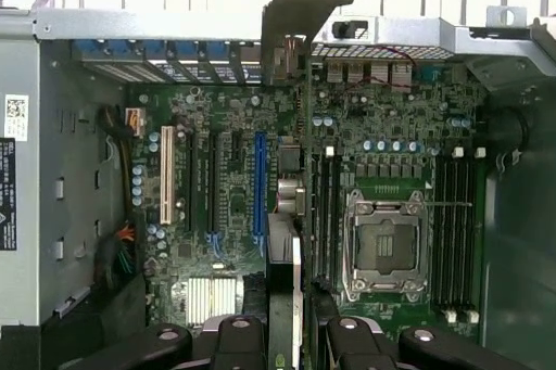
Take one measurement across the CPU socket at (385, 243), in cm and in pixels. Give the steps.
Physical size ≈ 8.1 cm
Opposite edges: (384, 290), (386, 201)
Size in the image = √((386 - 384)² + (290 - 201)²) = 89 px
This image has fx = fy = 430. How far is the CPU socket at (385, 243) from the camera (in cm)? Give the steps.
Distance from the camera = focal length × physical size / size in the image = 430 × 8.1 / 89 = 39.1 cm
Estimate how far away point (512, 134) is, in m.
0.349
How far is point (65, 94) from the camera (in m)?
0.269
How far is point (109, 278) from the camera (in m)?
0.318
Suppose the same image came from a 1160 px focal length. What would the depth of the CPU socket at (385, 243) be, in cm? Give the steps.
Distance from the camera = focal length × physical size / size in the image = 1160 × 8.1 / 89 = 105.6 cm
